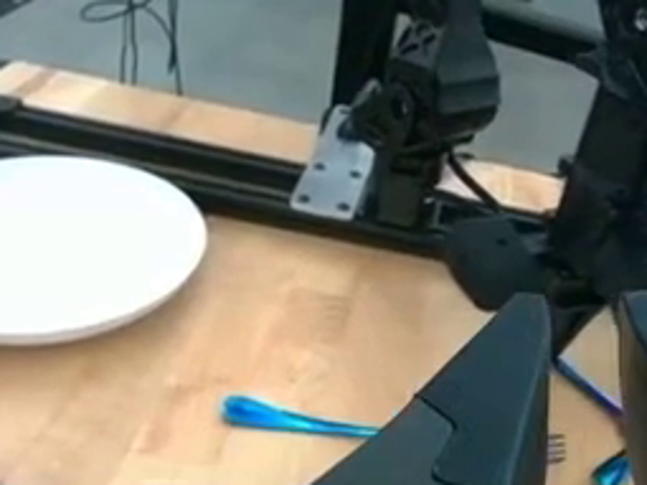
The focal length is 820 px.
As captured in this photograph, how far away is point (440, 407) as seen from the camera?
7.3cm

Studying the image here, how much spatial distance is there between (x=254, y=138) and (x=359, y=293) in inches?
8.89

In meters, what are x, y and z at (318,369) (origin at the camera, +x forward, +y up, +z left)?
(0.545, -0.080, 0.001)

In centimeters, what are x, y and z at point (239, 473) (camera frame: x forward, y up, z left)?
(47.5, -12.4, 4.2)

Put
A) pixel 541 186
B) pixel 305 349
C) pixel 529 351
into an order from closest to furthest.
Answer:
pixel 529 351 < pixel 305 349 < pixel 541 186

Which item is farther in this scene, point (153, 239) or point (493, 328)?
point (153, 239)

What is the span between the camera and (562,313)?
0.504 metres

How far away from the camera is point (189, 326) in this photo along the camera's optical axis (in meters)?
0.568

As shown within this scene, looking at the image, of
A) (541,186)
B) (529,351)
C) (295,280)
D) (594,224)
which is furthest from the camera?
(541,186)

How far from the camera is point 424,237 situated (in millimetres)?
652

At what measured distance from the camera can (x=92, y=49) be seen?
2.893m

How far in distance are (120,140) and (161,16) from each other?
257.7 centimetres

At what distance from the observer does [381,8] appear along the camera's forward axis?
1.103m

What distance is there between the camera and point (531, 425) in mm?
71

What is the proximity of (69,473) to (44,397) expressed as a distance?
0.058m

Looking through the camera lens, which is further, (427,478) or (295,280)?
(295,280)

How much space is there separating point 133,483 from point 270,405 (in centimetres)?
8.7

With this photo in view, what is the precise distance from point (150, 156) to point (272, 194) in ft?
0.360

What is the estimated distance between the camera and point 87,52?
2.868m

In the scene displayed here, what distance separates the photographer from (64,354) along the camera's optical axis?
54.1 centimetres

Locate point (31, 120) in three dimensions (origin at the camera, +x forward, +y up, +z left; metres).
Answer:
(0.729, 0.100, 0.228)

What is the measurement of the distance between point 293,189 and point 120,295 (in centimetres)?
18.0
